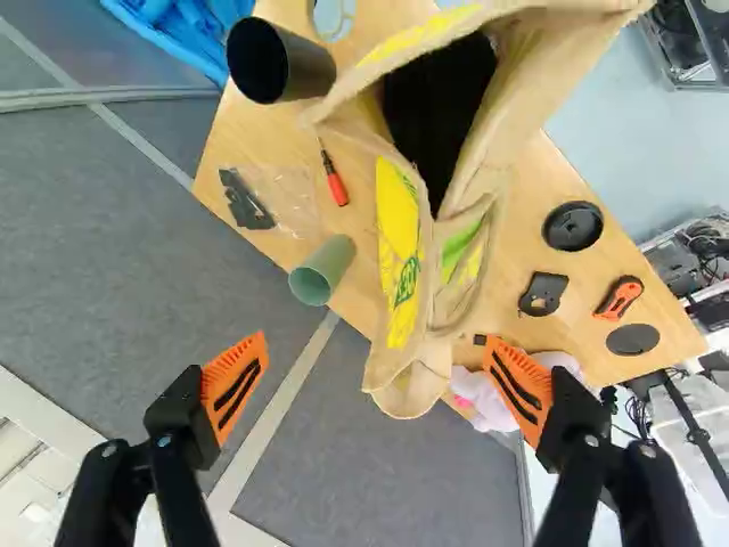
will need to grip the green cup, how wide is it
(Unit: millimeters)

74 millimeters

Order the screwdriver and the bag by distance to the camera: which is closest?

the bag

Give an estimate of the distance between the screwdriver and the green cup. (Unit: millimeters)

190 millimeters

